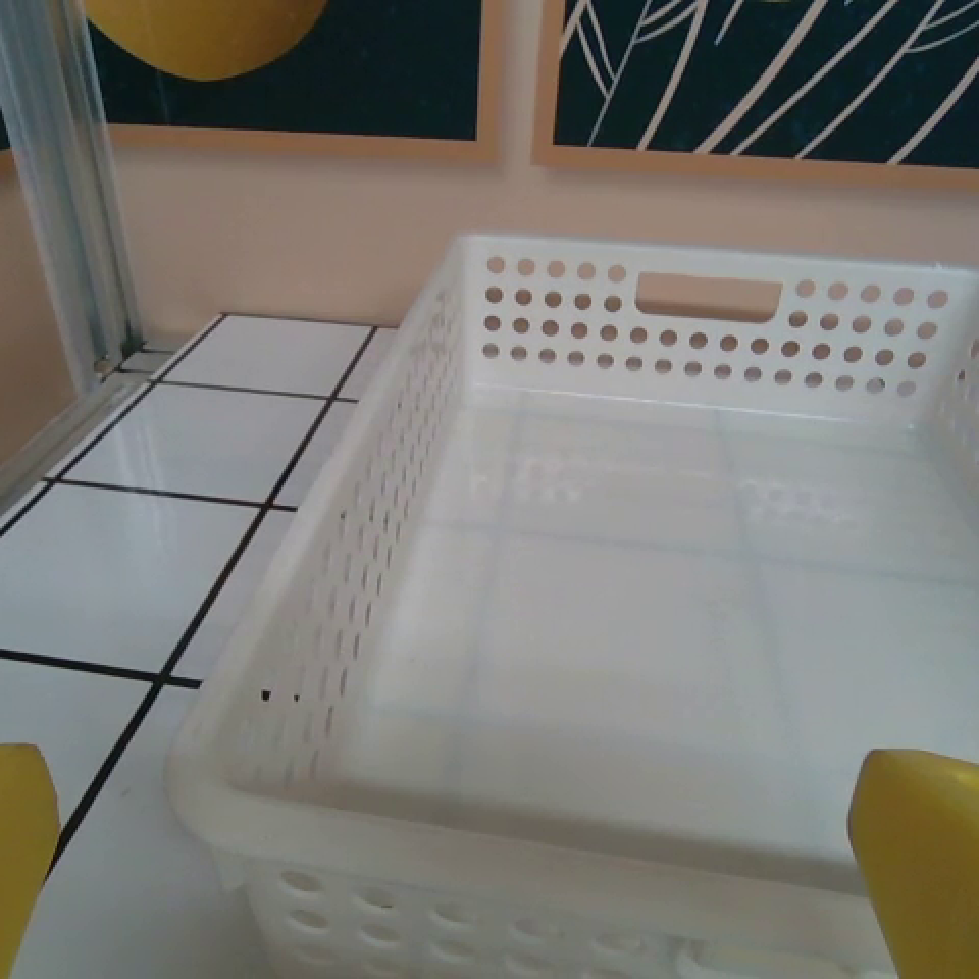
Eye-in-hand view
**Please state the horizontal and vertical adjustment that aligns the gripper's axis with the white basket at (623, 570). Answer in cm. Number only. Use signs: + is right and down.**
+6.7, +9.0

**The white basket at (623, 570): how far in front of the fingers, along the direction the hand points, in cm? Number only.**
19.4

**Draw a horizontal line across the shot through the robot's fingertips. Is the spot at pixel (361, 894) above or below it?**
below

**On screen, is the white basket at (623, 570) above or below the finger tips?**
above

